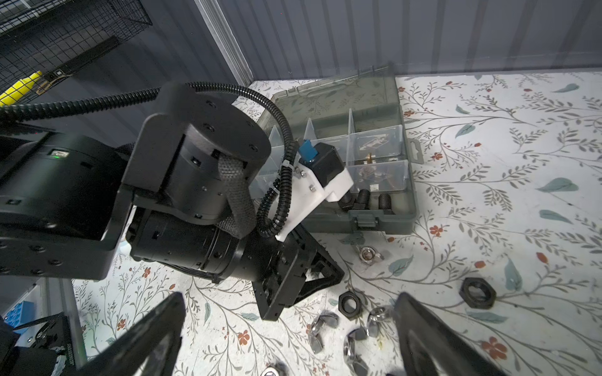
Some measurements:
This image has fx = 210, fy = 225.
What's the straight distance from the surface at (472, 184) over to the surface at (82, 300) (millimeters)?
687 mm
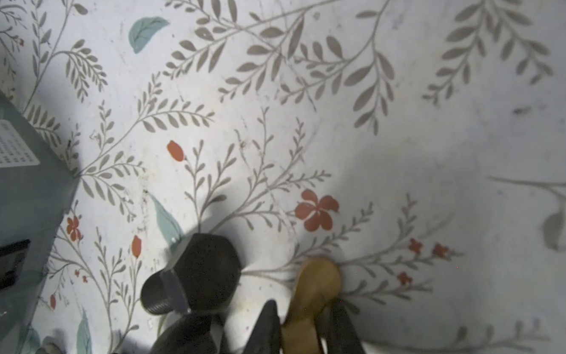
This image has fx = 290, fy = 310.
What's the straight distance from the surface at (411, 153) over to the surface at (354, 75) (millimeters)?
28 mm
